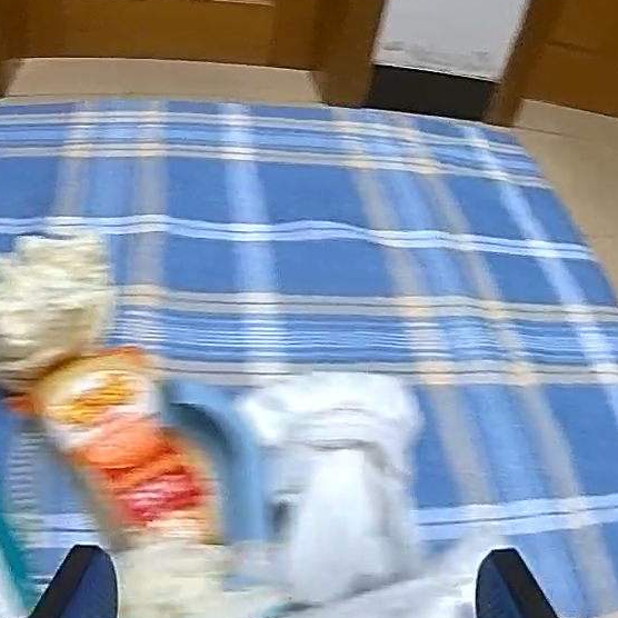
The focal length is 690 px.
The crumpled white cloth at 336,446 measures 4 cm across.
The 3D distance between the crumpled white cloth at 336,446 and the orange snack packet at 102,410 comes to 7 cm.
